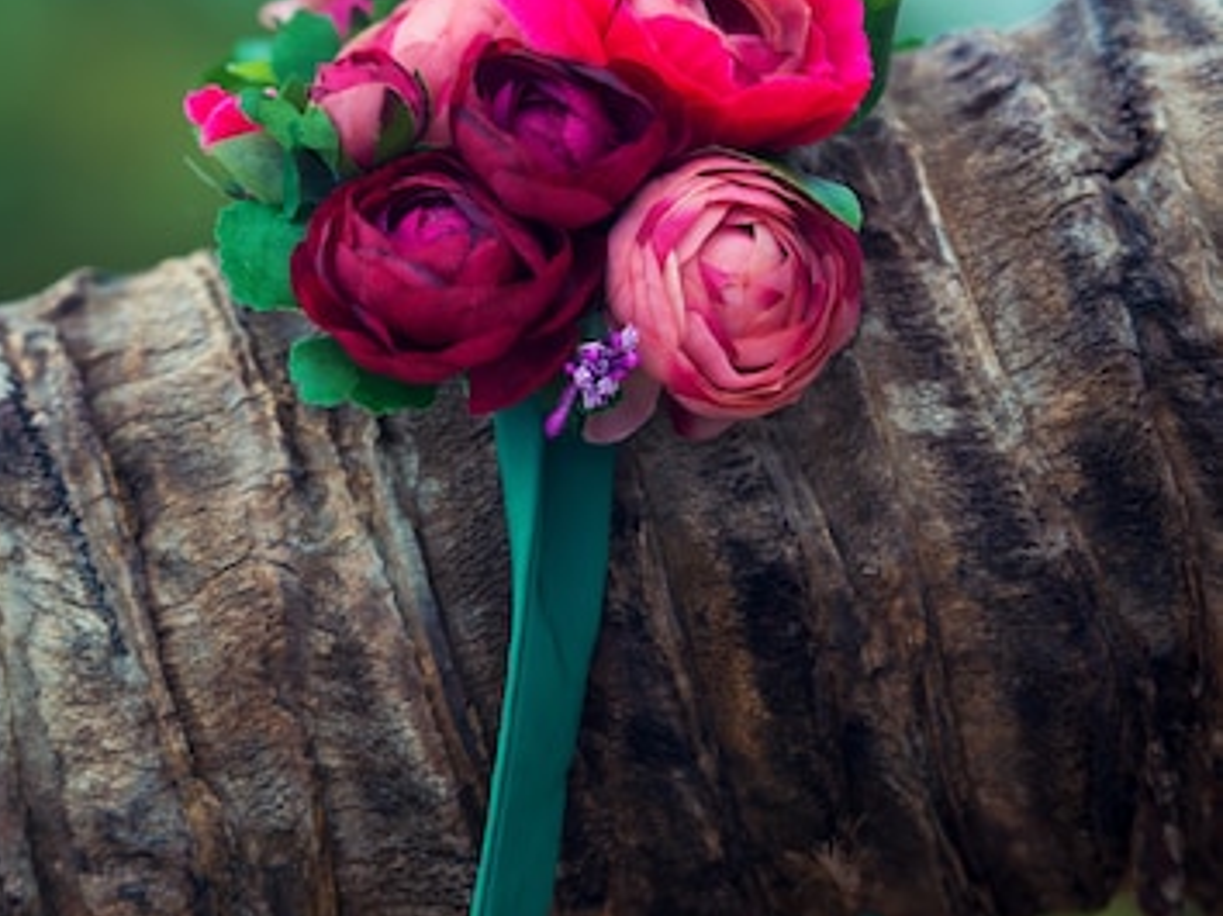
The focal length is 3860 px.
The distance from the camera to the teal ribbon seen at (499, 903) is 0.694 m.
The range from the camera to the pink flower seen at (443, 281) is 0.686 m.
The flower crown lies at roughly 0.691 m from the camera.
